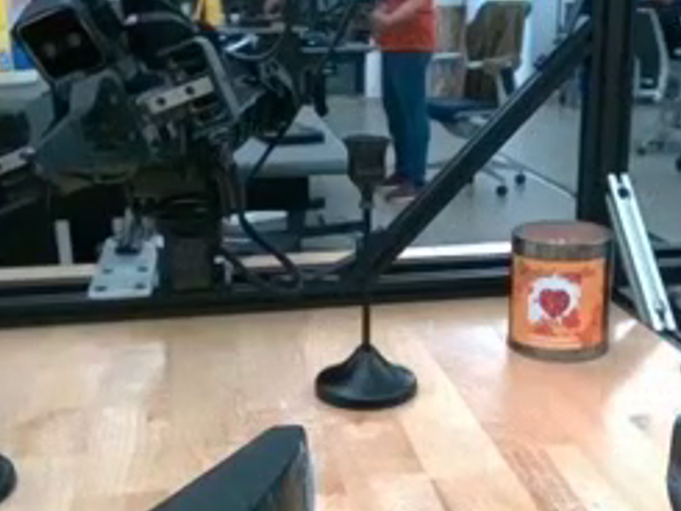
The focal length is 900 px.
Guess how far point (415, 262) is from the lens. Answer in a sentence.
Seen from the camera, point (415, 262) lies at a depth of 84 centimetres.
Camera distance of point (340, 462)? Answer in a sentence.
The z-distance from the camera to point (340, 462) is 51 centimetres.
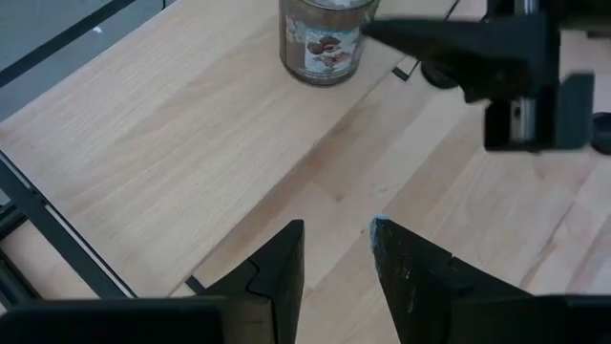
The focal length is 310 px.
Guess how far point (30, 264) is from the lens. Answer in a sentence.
Seen from the camera, point (30, 264) lies at a depth of 35 centimetres.
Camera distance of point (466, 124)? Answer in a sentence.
The z-distance from the camera to point (466, 124) is 45 centimetres.
